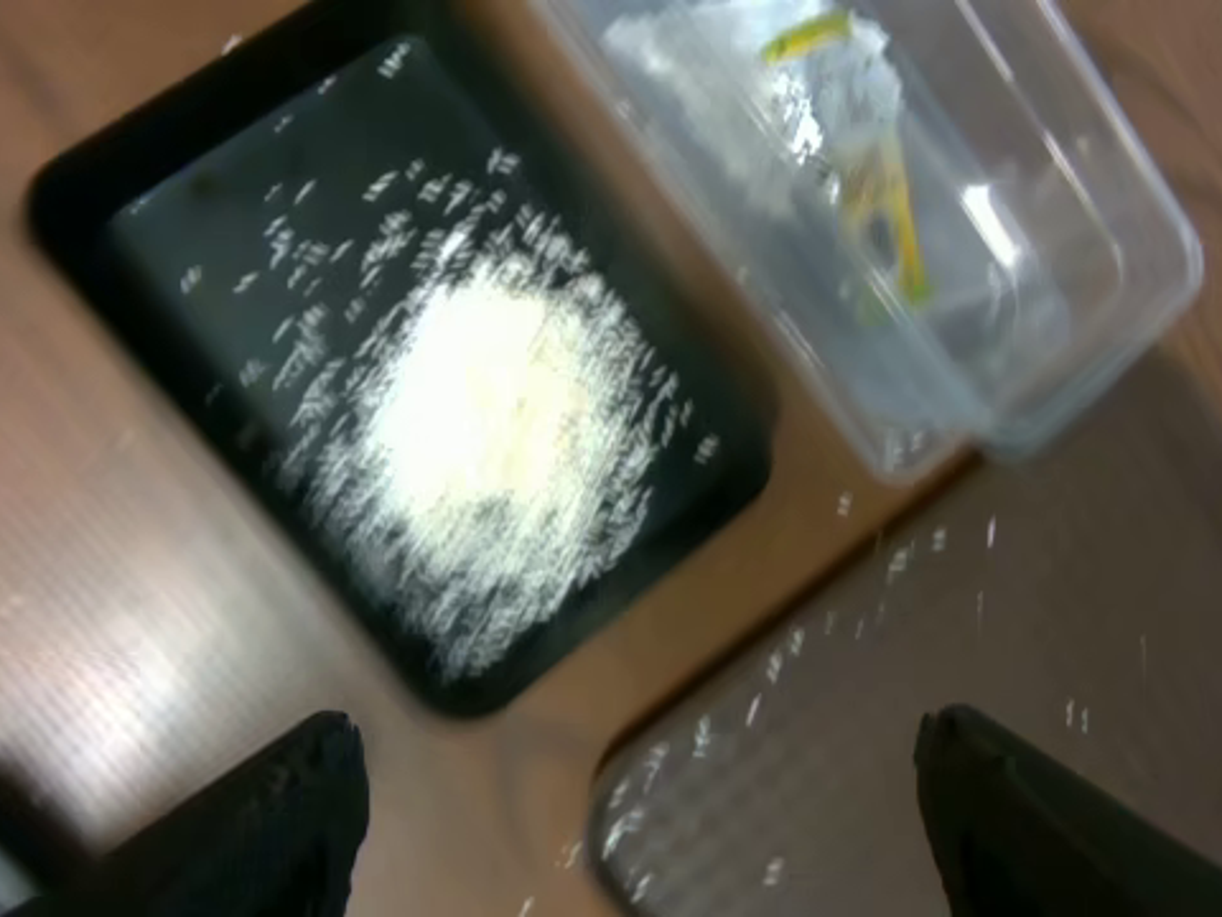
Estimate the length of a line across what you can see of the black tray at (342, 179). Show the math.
Actual size ≈ 29.5 cm
Edges: (199, 73), (635, 592)
Size in pixels = √((635 - 199)² + (592 - 73)²) = 678 px
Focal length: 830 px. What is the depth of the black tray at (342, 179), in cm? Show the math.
Depth = focal length × actual size / size in pixels = 830 × 29.5 / 678 = 36.1 cm
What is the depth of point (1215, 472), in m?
0.46
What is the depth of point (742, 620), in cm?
40.5
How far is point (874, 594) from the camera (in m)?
0.42
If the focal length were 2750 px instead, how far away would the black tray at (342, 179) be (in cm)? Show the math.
Depth = focal length × actual size / size in pixels = 2750 × 29.5 / 678 = 119.7 cm
